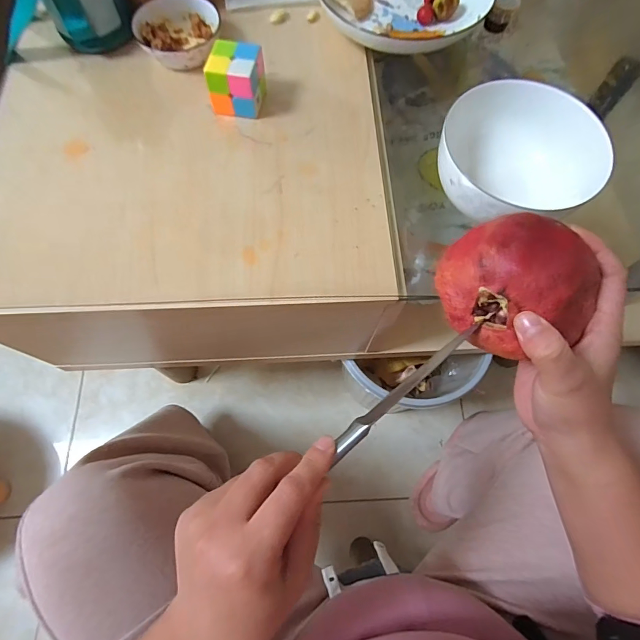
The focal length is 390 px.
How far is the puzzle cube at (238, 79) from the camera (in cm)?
42.1
